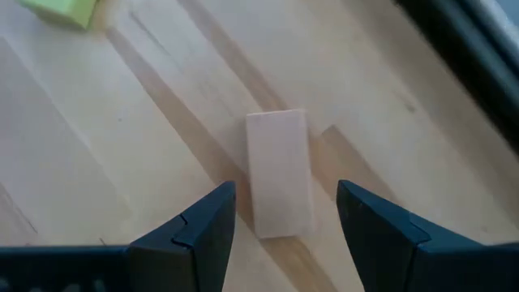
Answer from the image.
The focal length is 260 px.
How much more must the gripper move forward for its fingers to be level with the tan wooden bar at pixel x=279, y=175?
About 30 mm.

